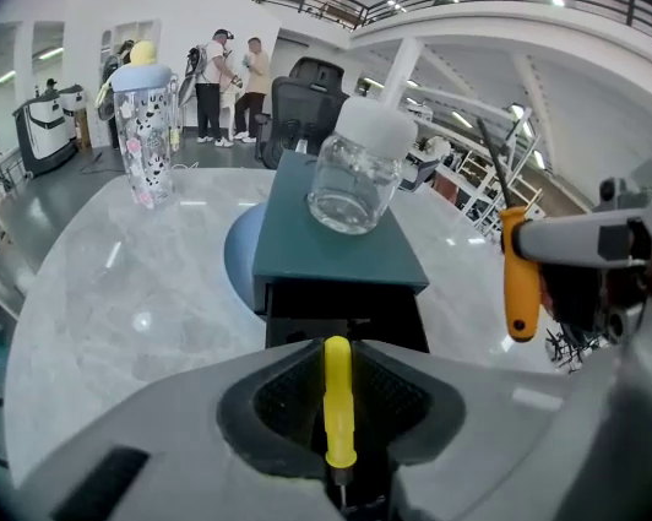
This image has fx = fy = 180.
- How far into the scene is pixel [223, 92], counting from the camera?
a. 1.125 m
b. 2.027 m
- b
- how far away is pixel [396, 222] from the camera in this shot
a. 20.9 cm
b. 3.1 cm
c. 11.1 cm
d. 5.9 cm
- a
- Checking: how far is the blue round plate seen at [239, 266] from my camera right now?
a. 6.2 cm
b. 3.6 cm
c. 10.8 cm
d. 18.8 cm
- d
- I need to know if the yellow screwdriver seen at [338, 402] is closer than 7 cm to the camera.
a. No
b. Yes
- a
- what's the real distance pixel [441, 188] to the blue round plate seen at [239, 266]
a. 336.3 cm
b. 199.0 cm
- a
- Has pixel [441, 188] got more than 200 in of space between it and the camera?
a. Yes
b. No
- b
